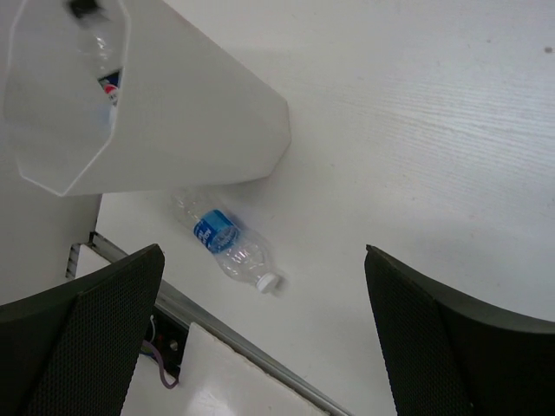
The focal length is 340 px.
Is the bottle seen at (239, 253) located on the left relative to the gripper in this image? yes
Check the distance from my fingertips to the white cap seen at (269, 281). about 0.336 meters
